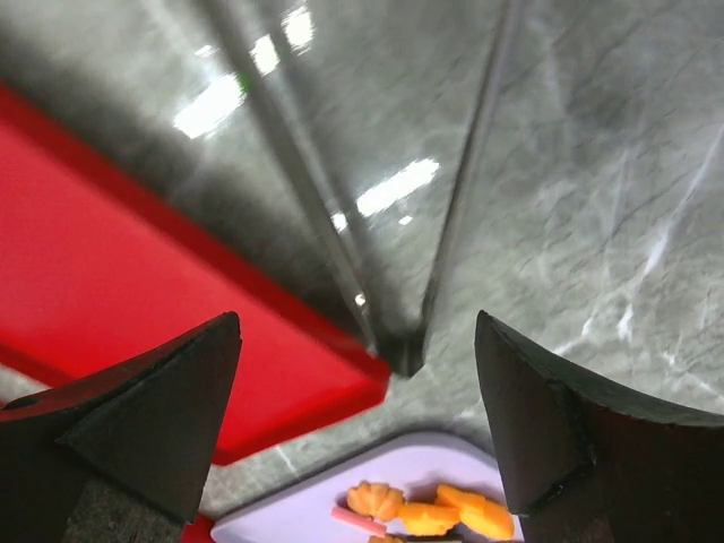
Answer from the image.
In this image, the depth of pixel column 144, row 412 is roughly 8.8 centimeters.
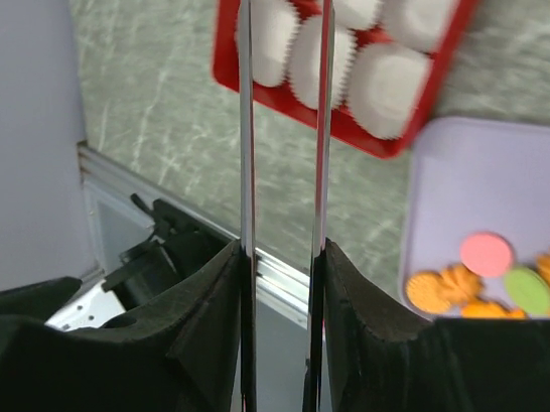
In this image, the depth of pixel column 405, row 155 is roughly 37.0 centimeters.
